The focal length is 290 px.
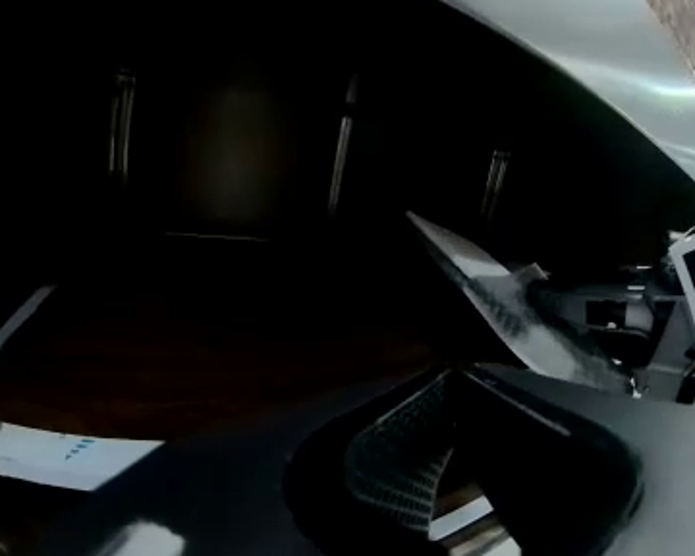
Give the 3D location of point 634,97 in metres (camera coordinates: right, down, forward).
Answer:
(0.155, -0.100, 0.089)

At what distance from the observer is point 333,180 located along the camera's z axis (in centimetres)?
50.4

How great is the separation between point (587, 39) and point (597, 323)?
191 millimetres

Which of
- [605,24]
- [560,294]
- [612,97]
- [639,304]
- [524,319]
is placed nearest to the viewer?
[605,24]

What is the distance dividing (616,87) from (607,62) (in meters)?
0.02

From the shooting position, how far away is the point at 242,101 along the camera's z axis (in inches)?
16.40

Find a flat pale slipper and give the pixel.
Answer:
(481, 284)

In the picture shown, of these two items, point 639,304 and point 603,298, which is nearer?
point 639,304

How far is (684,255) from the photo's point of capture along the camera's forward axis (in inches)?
3.53

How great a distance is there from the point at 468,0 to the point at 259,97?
1.447 ft

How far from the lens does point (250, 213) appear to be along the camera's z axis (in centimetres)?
50.2

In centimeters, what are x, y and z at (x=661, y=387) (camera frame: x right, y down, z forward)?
(20.5, 9.1, 12.5)

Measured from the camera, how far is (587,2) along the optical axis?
61 mm

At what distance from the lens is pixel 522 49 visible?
2.89 inches

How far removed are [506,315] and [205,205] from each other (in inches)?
18.68

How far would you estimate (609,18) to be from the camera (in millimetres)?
65

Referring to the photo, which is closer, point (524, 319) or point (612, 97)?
point (612, 97)

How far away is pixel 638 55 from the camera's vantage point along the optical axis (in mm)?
76
